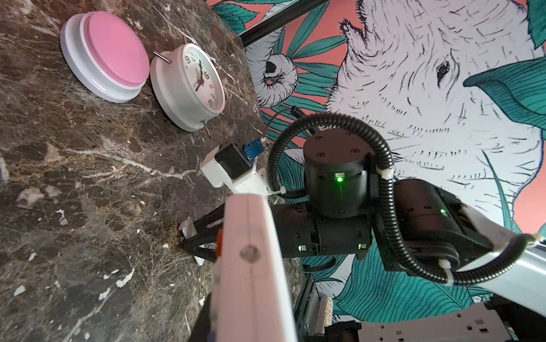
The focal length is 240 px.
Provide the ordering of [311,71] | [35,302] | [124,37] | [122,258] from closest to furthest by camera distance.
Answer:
[35,302], [122,258], [124,37], [311,71]

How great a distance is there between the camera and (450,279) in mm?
231

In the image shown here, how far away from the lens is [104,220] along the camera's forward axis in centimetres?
20.4

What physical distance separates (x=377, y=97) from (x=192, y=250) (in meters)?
0.642

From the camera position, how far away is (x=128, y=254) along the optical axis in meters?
0.220

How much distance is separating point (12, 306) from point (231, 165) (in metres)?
0.177

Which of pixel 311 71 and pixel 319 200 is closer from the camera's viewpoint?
pixel 319 200

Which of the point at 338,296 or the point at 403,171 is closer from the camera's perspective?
the point at 403,171

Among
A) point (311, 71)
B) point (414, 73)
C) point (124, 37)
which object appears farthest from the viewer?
point (311, 71)

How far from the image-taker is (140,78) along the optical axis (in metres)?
0.246

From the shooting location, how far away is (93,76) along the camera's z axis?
0.690 feet

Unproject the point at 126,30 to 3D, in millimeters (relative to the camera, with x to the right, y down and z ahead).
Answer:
(-159, -143, 241)

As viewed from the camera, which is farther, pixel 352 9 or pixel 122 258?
pixel 352 9

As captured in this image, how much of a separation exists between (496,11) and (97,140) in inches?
34.10

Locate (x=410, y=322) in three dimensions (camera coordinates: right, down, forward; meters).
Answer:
(0.212, 0.222, 0.415)

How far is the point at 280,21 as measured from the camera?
2.479 ft

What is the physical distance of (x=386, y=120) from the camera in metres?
0.713

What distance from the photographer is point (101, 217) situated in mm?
202

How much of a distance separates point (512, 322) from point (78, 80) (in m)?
0.578

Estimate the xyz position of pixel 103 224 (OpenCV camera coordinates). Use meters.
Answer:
(-0.155, 0.046, 0.203)

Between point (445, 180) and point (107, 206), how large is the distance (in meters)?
0.757

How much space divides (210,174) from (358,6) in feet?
2.368

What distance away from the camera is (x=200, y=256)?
0.287 m
